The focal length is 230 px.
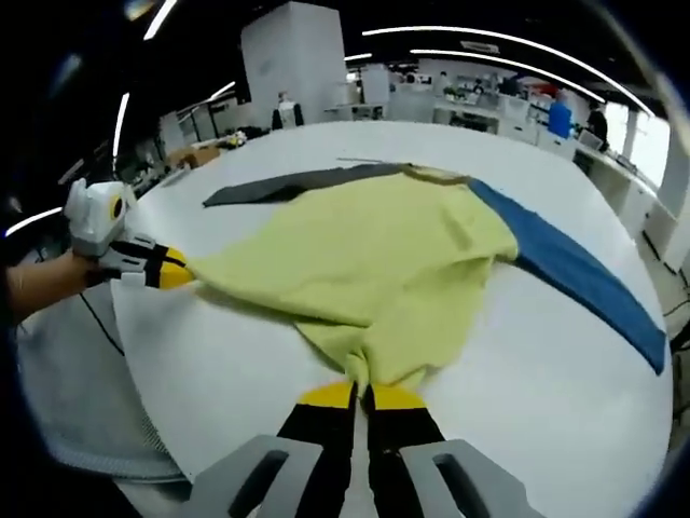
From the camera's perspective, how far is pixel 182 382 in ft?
0.50

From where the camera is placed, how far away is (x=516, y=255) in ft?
0.67

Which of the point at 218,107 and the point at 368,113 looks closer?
the point at 368,113

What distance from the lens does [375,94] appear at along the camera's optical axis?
1809mm

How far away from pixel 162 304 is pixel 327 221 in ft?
0.85

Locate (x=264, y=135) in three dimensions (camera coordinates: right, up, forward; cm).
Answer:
(-57.1, 87.8, 113.4)

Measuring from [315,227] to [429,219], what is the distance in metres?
0.14

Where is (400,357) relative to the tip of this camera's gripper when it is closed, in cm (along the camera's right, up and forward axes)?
(1.6, 0.5, 0.9)

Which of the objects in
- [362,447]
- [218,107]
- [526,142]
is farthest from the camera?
[218,107]

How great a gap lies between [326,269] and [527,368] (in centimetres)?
20.3

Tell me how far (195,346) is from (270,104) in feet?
10.79

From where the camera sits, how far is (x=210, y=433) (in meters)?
0.12

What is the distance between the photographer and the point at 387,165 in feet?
1.34

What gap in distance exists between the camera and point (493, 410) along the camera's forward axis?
0.12 metres

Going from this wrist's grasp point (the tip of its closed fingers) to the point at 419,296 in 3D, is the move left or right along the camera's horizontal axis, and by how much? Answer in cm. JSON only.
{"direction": "right", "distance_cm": 4.1}

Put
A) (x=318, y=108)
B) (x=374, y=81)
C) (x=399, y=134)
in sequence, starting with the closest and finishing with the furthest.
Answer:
(x=399, y=134) → (x=374, y=81) → (x=318, y=108)

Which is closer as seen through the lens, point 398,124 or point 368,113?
point 398,124

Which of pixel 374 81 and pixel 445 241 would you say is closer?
pixel 445 241

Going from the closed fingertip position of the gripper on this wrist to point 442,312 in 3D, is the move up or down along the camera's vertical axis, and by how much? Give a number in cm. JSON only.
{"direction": "up", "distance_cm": 2.7}

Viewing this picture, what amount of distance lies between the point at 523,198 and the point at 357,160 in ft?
1.16

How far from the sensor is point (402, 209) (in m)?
0.29

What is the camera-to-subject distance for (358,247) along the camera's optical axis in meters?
0.24

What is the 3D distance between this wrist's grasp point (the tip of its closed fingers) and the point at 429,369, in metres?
0.05

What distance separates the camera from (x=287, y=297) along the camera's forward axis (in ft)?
0.63

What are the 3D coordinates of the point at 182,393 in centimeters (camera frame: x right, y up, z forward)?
(-16.1, -10.7, 14.5)

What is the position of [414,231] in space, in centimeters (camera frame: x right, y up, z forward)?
(6.6, 5.2, 25.3)

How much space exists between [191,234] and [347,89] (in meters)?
2.55
